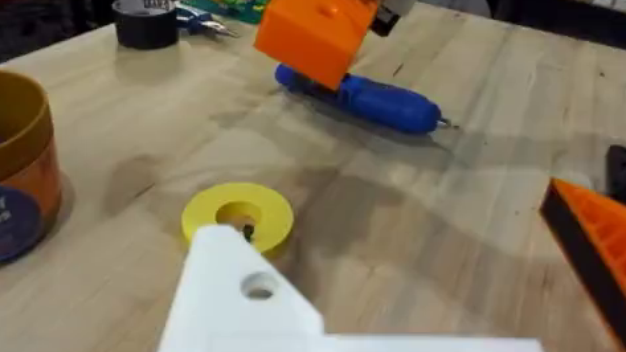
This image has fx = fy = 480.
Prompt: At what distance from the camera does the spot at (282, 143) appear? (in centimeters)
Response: Around 50.8 centimeters.

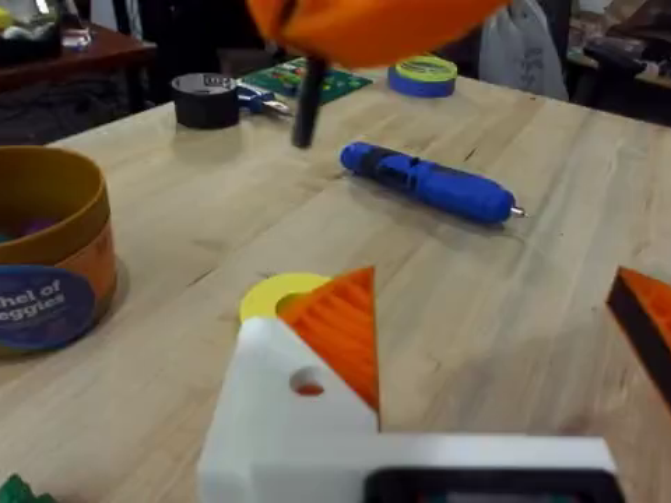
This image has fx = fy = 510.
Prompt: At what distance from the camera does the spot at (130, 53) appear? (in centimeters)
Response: Around 132.2 centimeters.

